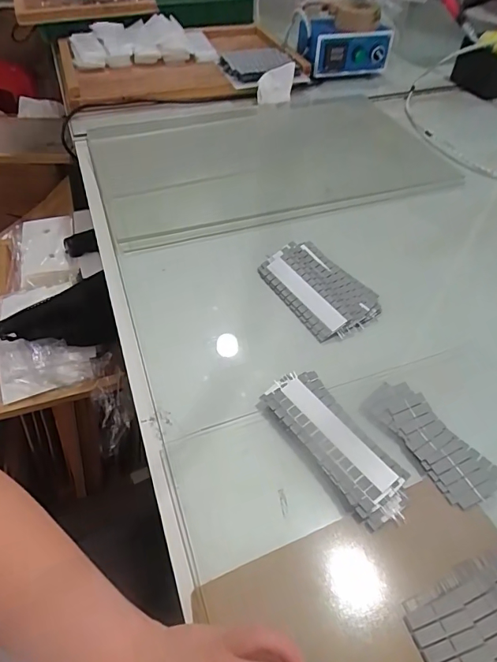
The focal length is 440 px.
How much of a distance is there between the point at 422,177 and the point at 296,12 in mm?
487

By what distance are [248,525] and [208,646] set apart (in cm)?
9.4

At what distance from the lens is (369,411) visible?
428 mm

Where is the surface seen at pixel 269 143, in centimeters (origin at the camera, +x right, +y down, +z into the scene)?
(3.5, -31.9, 75.4)

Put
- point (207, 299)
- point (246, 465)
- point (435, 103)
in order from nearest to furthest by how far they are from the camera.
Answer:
1. point (246, 465)
2. point (207, 299)
3. point (435, 103)

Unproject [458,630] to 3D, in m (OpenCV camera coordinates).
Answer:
(0.140, 0.200, 0.296)

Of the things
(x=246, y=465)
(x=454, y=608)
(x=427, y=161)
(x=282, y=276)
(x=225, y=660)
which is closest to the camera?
(x=225, y=660)

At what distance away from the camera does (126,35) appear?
0.93 meters

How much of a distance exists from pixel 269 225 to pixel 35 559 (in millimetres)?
472

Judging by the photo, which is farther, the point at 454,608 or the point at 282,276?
the point at 282,276

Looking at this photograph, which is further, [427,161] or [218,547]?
[427,161]

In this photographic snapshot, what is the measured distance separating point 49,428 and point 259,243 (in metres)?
0.62

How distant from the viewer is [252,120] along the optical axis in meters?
0.80

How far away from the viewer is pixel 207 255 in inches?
23.46

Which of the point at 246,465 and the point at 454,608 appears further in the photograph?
the point at 246,465

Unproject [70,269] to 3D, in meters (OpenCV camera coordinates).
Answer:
(-0.350, -0.122, 0.875)

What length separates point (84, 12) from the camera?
0.95 meters

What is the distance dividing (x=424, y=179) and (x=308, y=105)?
29.5 centimetres

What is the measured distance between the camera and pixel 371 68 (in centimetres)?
93.6

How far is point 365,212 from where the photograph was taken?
2.140 feet

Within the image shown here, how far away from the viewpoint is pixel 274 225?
2.039ft

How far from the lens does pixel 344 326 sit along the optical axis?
48.8cm

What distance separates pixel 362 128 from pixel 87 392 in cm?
67.2
